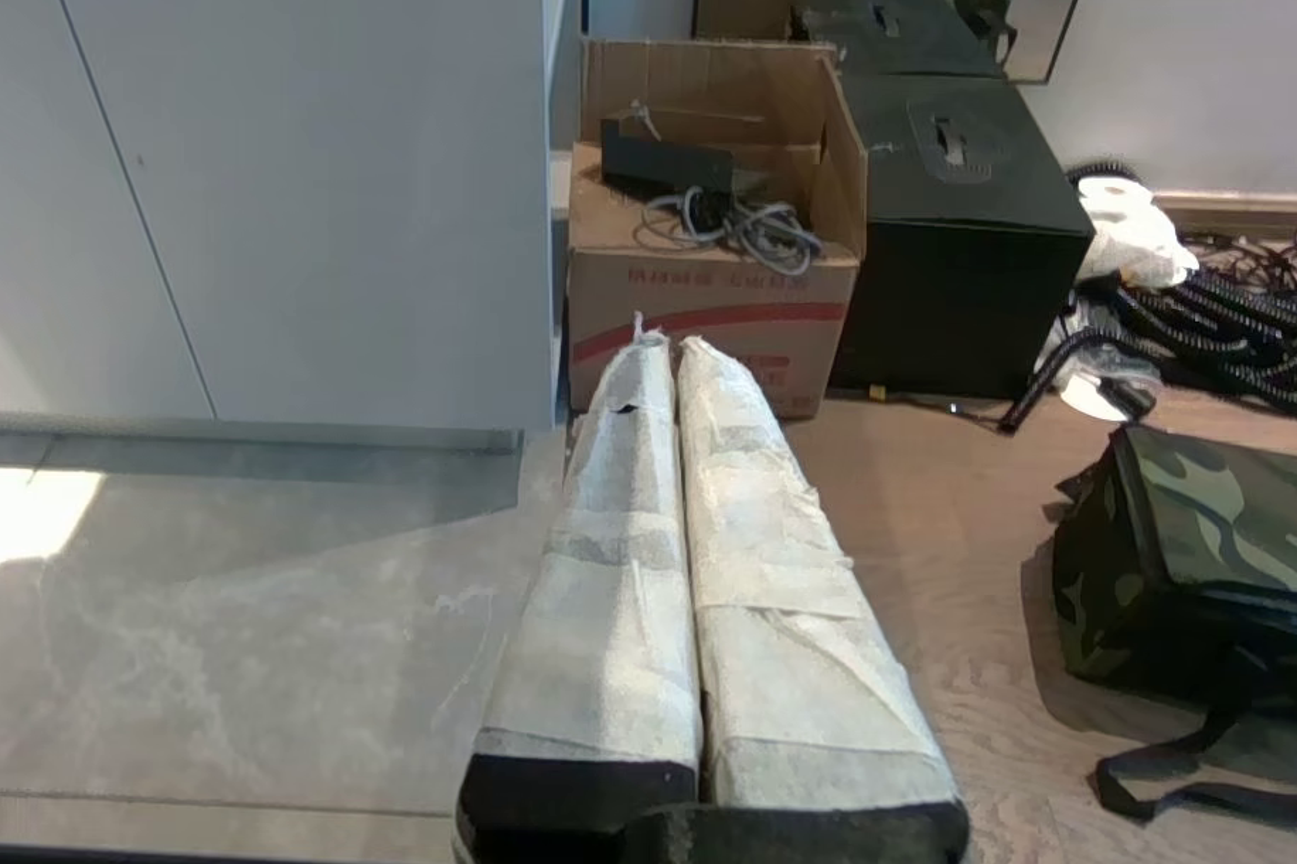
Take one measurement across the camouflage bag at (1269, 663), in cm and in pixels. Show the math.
Real span ≈ 31.7 cm
Opposite edges: (1267, 819), (1274, 453)
Span in the image = √((1274 − 1267)² + (819 − 453)²) = 366 px
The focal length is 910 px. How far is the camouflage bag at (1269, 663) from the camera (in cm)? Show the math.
Depth = focal length × real span / span in the image = 910 × 31.7 / 366 = 78.8 cm
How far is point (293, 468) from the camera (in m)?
1.029
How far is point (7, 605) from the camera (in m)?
0.896
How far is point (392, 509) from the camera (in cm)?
98.8
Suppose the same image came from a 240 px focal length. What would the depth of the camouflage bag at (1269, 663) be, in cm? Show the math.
Depth = focal length × real span / span in the image = 240 × 31.7 / 366 = 20.8 cm
